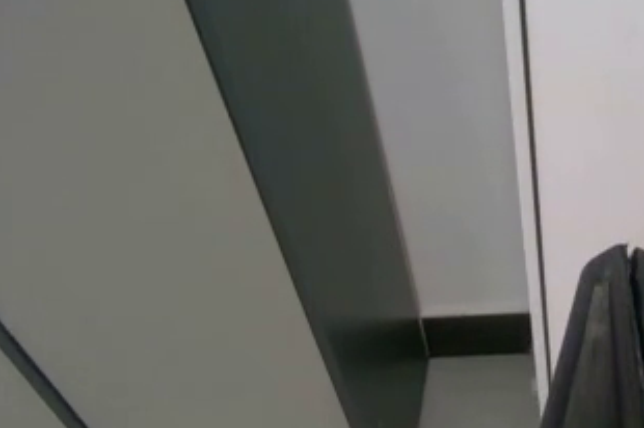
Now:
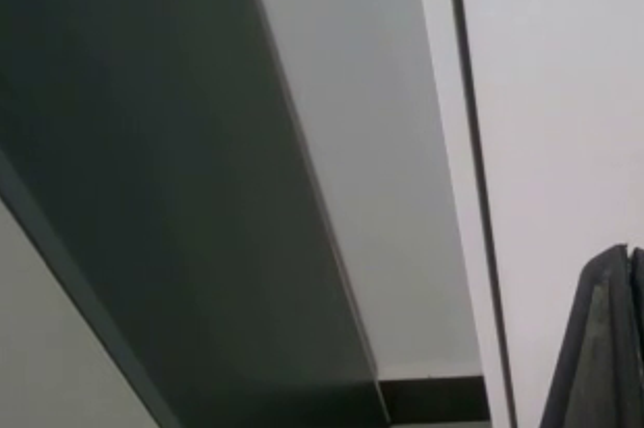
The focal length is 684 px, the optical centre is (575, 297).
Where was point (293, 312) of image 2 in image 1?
[370, 247]
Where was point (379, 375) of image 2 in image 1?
[422, 313]
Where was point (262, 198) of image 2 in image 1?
[353, 157]
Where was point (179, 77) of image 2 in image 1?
[311, 66]
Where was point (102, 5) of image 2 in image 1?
[277, 16]
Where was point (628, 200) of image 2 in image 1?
[621, 137]
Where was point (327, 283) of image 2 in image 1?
[389, 231]
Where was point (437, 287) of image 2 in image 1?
[472, 238]
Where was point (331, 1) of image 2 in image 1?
[403, 12]
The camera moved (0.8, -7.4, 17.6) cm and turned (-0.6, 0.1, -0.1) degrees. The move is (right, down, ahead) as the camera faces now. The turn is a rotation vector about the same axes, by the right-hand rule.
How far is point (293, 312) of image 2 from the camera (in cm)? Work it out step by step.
In image 1: (370, 247)
Lens distortion: small
Corrected for the turn = (370, 247) rotated by (0.6, -0.1, 0.1) degrees = (369, 239)
Shift in x = 369 - 293 = 76 px
Pixels from centre = 369 - 575 = -206 px
Depth = (focal length * move right - pixels from centre * move ahead) / shift = (684 * 0.8 - (-206) * 17.6) / 76 = (547.2 - (-3625.6)) / 76 = 4172.8 / 76 = 54.9 cm
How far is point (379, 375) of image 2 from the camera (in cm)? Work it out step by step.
In image 1: (422, 313)
Lens distortion: small
Corrected for the turn = (422, 313) rotated by (0.6, -0.1, 0.1) degrees = (421, 306)
Shift in y = 306 - 375 = -69 px
Pixels from centre = 306 - 297 = 9 px
Depth = (focal length * move down - pixels from centre * move ahead) / shift = (684 * (-7.4) - 9 * 17.6) / (-69) = (-5061.6 - 158.4) / (-69) = -5220 / (-69) = 75.7 cm
